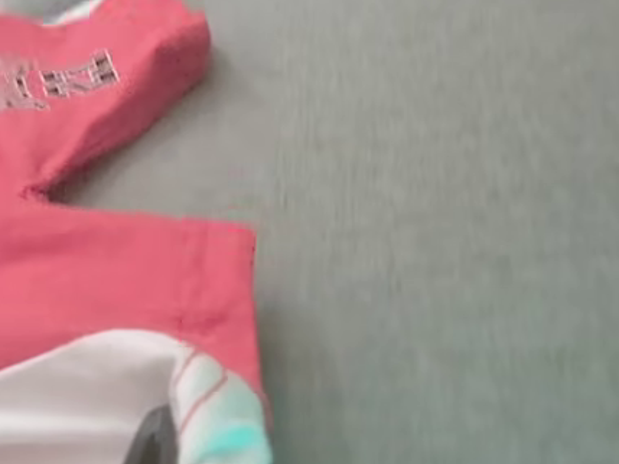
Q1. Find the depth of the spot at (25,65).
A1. About 31.2cm from the camera.

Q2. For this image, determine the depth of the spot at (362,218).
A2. It's roughly 21.6cm from the lens.

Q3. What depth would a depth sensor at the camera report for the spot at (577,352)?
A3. That's 17.3cm.

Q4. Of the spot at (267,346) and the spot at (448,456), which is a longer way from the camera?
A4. The spot at (267,346) is further away.

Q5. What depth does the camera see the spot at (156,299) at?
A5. Roughly 17.4cm.

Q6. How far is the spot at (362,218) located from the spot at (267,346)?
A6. I'd say 4.9cm.

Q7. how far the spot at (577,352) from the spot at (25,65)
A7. I get 25.3cm.

